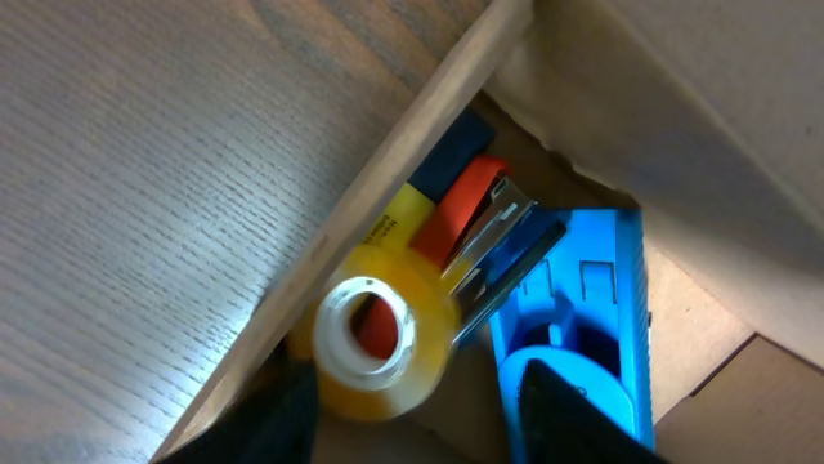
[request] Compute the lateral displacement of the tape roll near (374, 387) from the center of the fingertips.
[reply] left 13 millimeters
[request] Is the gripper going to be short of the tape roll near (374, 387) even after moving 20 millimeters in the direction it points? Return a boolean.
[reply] true
